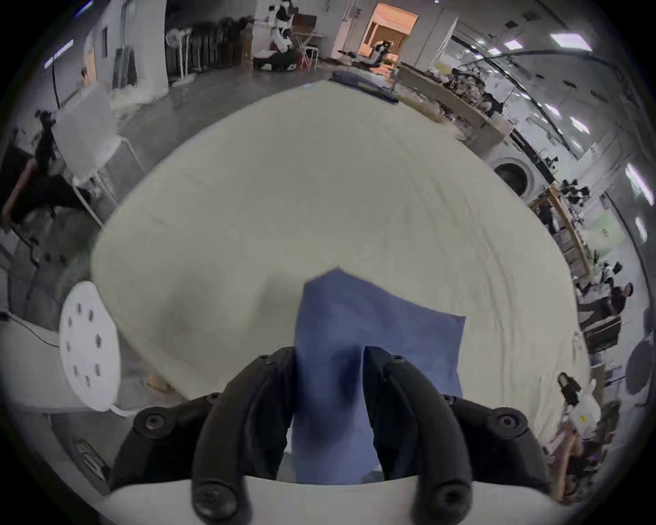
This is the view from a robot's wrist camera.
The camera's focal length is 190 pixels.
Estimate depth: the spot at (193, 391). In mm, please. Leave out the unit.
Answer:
141
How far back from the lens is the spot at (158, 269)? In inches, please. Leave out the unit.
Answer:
7.0
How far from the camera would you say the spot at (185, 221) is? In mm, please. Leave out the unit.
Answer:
210
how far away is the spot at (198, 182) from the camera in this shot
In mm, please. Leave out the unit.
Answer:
238
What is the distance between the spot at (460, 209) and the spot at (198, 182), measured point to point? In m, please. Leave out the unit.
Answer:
0.532
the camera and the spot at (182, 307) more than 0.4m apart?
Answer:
No
